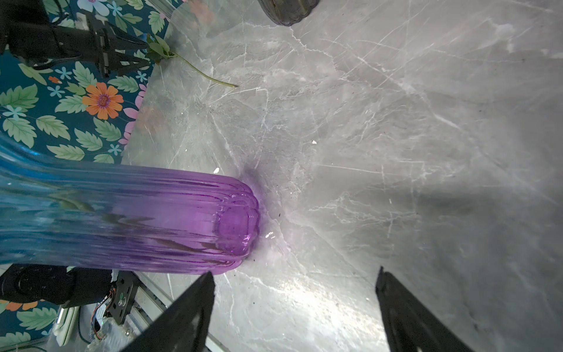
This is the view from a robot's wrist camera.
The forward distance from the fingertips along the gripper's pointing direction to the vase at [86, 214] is 5.5cm.
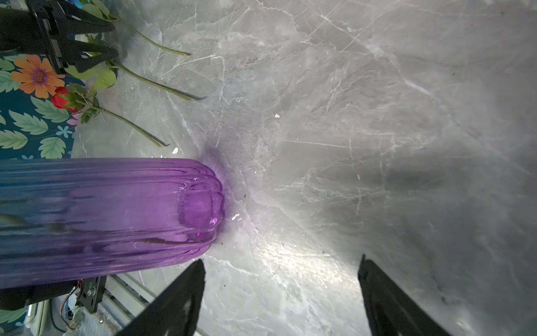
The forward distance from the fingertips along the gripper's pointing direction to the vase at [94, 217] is 4.5cm.
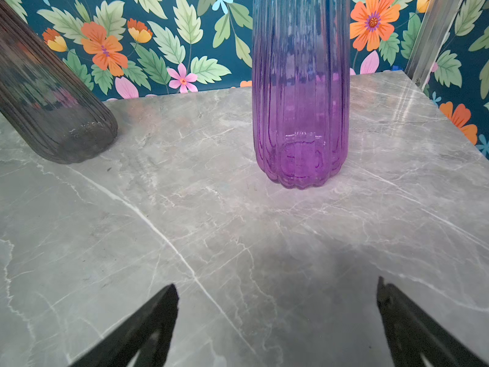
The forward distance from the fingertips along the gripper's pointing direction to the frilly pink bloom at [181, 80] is 38.2cm.
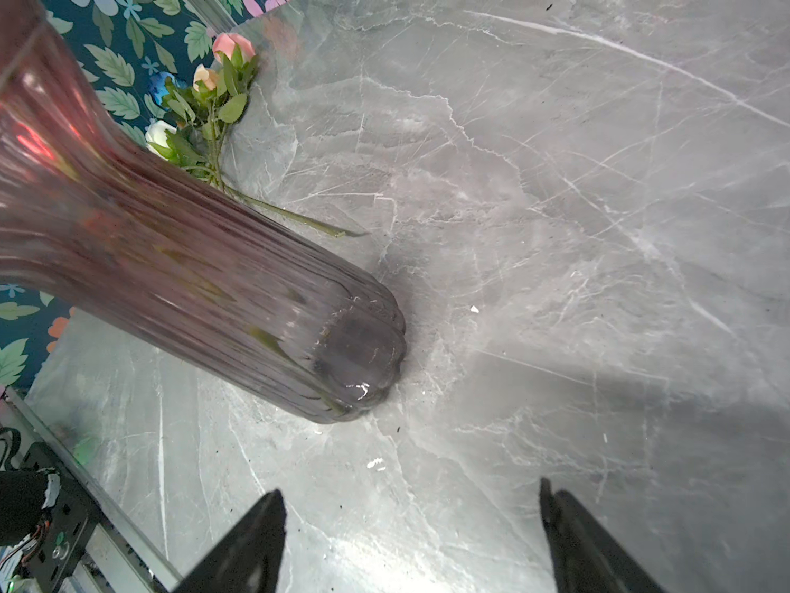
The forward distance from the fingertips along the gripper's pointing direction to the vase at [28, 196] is 3.5cm.
